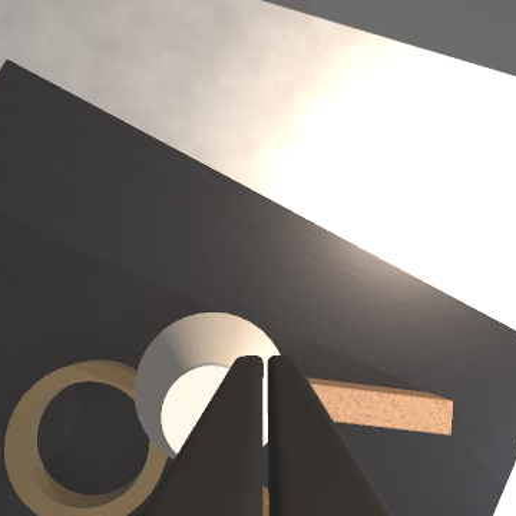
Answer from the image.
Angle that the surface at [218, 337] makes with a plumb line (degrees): 26°
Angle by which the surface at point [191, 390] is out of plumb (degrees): 90°
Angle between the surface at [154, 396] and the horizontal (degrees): 65°
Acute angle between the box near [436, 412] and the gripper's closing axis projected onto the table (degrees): 7°
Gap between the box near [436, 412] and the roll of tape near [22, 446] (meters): 0.065 m
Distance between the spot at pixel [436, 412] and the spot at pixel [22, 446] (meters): 0.257 m
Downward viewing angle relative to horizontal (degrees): 82°
